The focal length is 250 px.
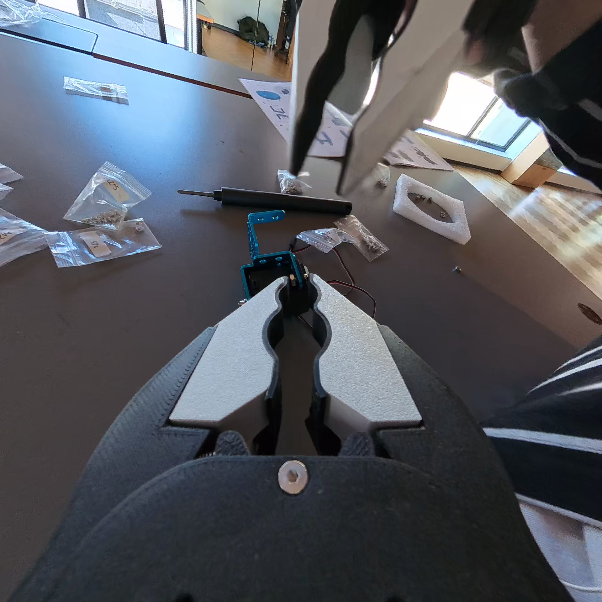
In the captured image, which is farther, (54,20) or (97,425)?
(54,20)

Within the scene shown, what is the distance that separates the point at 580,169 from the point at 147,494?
1.100 feet

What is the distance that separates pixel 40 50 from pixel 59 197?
1.027 ft

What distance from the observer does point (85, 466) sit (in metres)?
0.12

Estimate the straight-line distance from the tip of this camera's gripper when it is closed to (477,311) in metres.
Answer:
0.24

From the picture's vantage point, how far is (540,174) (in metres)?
4.50

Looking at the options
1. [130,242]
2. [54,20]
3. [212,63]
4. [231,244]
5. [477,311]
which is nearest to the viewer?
[130,242]

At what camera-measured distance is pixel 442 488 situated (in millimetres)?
48

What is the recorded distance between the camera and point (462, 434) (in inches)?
2.39

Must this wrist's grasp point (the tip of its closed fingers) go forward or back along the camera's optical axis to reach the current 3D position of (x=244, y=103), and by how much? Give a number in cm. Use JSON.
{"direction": "forward", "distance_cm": 28.5}

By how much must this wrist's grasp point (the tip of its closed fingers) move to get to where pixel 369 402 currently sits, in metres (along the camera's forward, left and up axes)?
(-0.085, -0.019, -0.042)

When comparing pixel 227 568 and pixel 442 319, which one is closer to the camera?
pixel 227 568

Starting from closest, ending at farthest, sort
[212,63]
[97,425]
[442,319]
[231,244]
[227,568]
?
[227,568]
[97,425]
[231,244]
[442,319]
[212,63]

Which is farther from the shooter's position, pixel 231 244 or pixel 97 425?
pixel 231 244

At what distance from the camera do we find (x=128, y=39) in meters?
0.45

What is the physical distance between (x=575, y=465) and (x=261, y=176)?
0.35 m

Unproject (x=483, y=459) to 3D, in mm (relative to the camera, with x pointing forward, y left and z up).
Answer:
(56, -40, -35)

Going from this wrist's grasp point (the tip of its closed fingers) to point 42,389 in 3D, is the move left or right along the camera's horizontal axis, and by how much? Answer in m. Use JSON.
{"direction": "left", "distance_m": 0.130}

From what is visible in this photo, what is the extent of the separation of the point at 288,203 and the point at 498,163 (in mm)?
6259

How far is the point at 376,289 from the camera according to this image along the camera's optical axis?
252mm

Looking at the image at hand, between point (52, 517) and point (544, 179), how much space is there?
6.73 m

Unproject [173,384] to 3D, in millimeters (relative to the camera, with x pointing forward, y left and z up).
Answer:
(74, 37, -24)

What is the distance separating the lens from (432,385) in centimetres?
7.3

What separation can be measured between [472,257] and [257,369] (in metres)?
0.38

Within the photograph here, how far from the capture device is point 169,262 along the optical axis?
196 millimetres

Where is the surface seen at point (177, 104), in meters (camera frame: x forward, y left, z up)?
(0.359, 0.175, 0.279)

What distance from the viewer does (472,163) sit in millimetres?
4544
